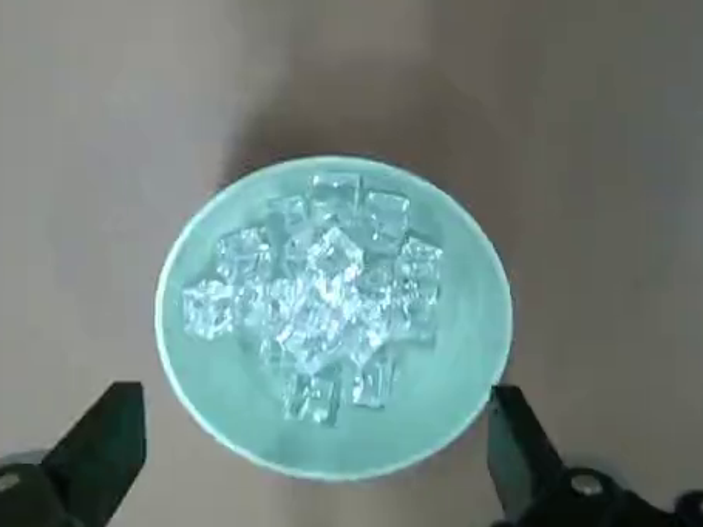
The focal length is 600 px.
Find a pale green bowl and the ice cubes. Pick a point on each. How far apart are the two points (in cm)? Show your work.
Pale green bowl: pixel (329, 445), depth ≈ 26.3 cm
Ice cubes: pixel (326, 299), depth ≈ 25.9 cm
Gap across the image ≈ 6.5 cm
Depth gap = 26.3 - 25.9 = 0.4 cm
Straight-line distance = √(gap across the image² + depth gap²) = √(6.5² + 0.4²) = 6.5 cm
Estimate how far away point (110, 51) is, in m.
0.250
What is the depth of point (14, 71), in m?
0.252
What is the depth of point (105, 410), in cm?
12.3
